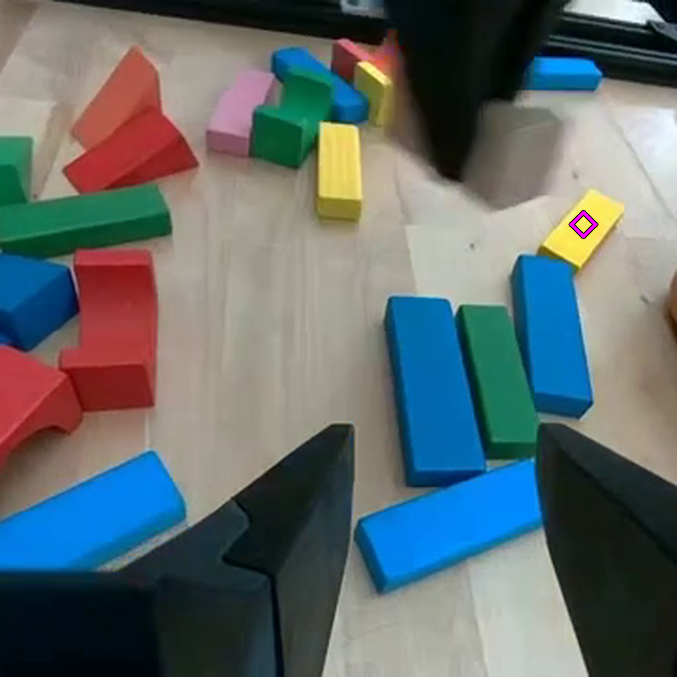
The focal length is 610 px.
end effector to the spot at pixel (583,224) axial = 0.25 m.
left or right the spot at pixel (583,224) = Right.
